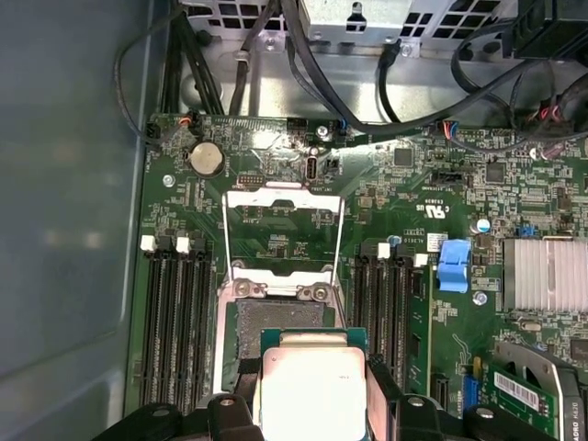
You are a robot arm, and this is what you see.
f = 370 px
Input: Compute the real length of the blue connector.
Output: Around 31 mm.
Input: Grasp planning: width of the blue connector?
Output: Around 18 mm.
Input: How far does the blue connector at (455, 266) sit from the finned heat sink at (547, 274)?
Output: Around 51 mm.
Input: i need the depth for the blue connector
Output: Around 218 mm.
